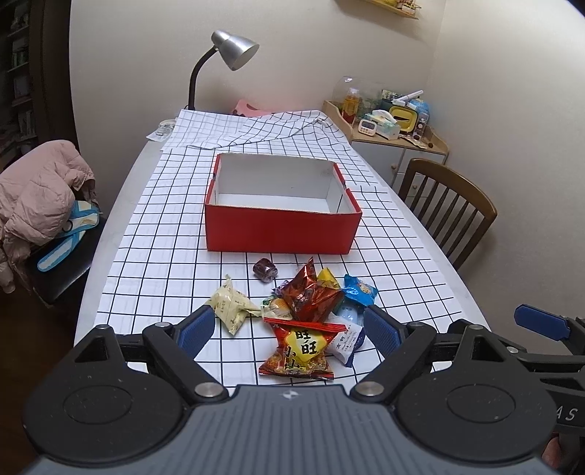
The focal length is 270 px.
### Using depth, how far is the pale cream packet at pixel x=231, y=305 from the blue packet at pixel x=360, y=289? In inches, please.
Roughly 8.0 inches in a straight line.

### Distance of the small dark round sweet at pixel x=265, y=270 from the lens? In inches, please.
Depth: 18.3 inches.

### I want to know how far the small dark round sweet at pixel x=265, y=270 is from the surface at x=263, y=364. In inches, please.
I'd say 6.5 inches.

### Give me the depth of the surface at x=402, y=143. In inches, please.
Somewhere near 44.9 inches.

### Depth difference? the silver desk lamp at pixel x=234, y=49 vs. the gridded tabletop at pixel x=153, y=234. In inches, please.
Around 9.5 inches deeper.

